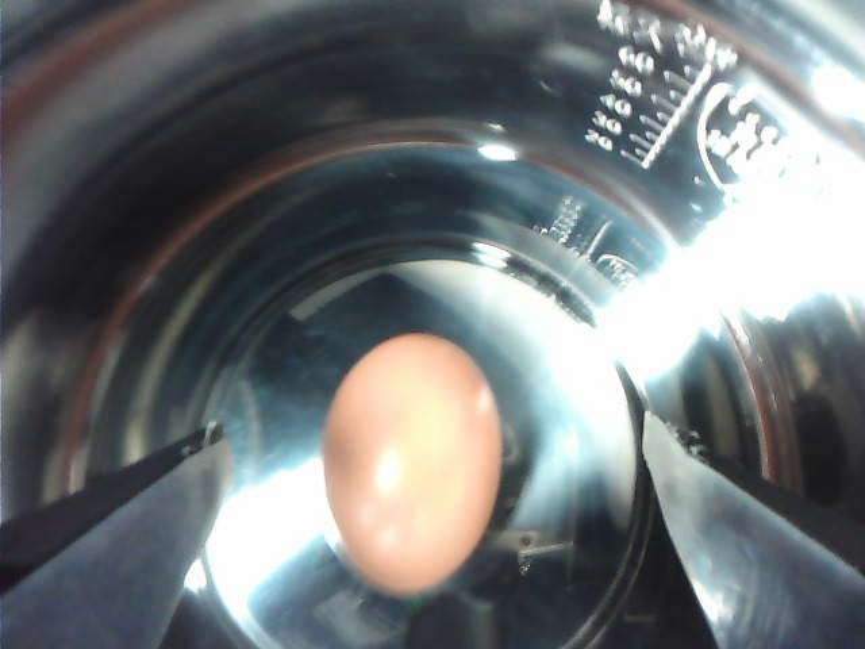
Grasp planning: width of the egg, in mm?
39

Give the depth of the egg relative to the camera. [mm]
125

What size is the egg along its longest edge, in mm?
57

